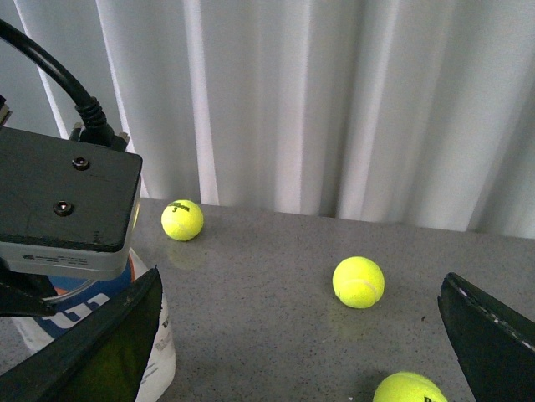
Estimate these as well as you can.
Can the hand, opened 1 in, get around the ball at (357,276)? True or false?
false
